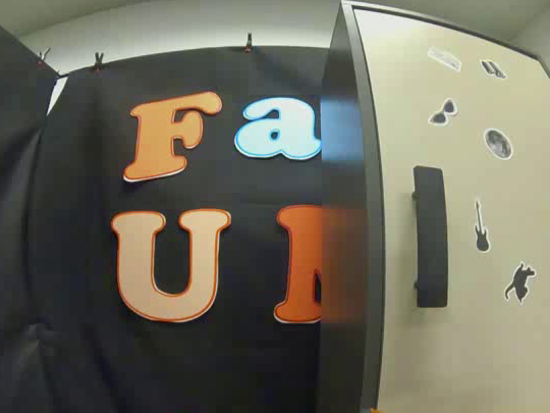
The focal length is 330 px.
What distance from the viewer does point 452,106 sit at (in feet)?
1.10

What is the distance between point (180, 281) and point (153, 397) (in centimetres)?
35.7

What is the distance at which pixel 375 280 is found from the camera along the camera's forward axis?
295 millimetres

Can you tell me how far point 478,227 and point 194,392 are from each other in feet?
2.41

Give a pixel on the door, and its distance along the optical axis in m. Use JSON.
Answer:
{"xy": [495, 307], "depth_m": 0.268}

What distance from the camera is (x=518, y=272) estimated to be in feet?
0.91

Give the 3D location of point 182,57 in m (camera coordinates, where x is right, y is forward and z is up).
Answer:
(-0.299, 0.964, 0.582)

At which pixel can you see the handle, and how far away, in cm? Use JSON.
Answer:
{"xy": [430, 236], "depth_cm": 26.4}

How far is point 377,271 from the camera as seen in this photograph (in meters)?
0.30

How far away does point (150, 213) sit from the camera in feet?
2.58

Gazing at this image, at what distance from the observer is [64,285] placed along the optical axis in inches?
28.57

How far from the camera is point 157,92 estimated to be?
91.8 cm

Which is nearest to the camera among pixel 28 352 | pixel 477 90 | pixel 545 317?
pixel 545 317

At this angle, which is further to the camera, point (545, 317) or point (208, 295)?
point (208, 295)

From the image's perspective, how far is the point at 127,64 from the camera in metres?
0.96

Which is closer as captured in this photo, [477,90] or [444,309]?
[444,309]

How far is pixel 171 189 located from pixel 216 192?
11.9 cm

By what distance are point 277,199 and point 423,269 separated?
1.839ft

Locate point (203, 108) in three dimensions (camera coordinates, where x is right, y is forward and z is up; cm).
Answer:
(-20.2, 89.1, 32.7)
